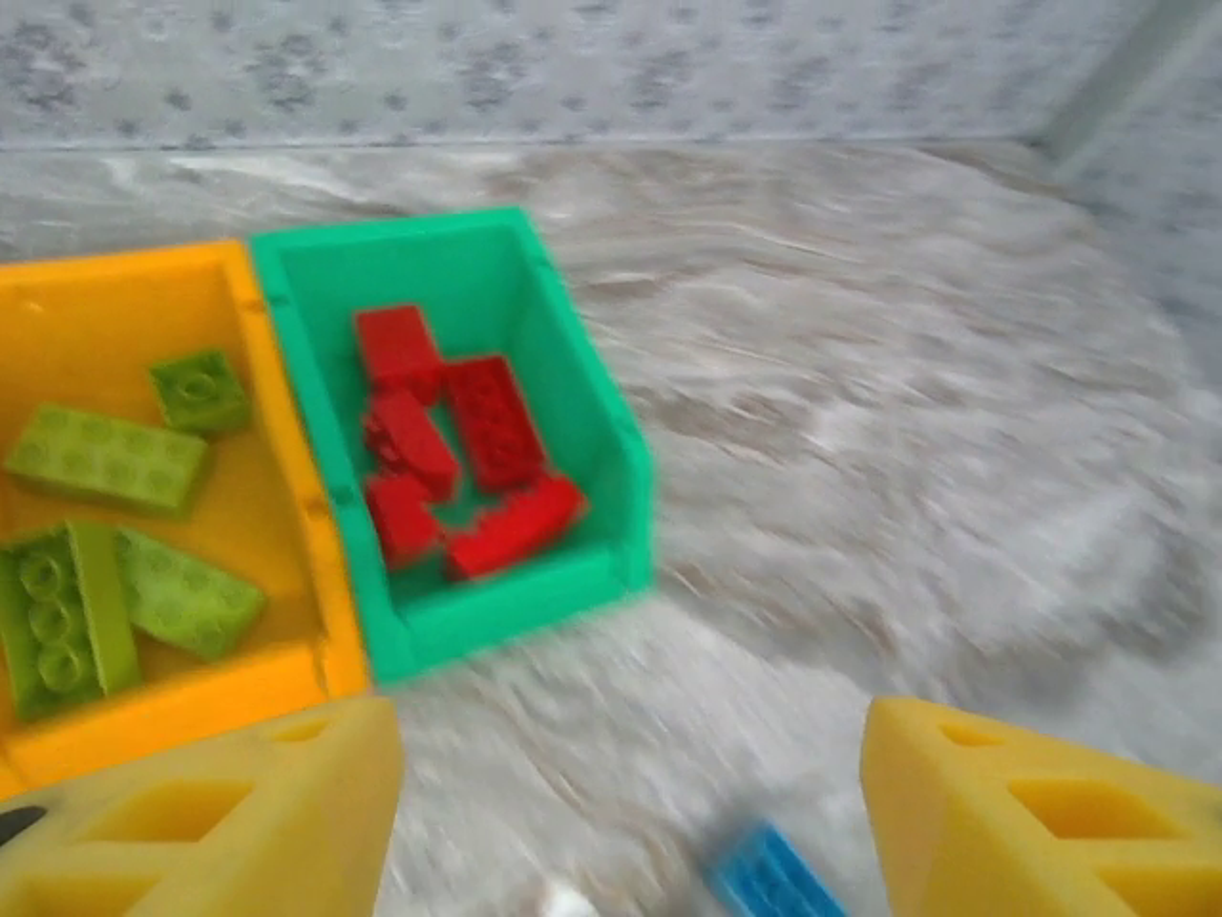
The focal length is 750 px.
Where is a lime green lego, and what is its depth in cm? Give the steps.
Location: (83, 453)
Edge pixels: (20, 439), (194, 479)
Apparent size = √((194 - 20)² + (479 - 439)²) = 179 px
Physical size ≈ 6.6 cm
Distance = focal length × physical size / apparent size = 750 × 6.6 / 179 = 27.7 cm
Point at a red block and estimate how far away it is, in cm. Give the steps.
Location: (493, 425)
Edge pixels: (460, 433), (525, 410)
Apparent size = √((525 - 460)² + (433 - 410)²) = 69 px
Physical size ≈ 3.3 cm
Distance = focal length × physical size / apparent size = 750 × 3.3 / 69 = 35.9 cm
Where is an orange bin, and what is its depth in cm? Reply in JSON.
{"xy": [86, 323], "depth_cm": 28.7}
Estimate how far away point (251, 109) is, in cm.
42.1
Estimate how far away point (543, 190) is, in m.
0.468
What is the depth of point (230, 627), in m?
0.289
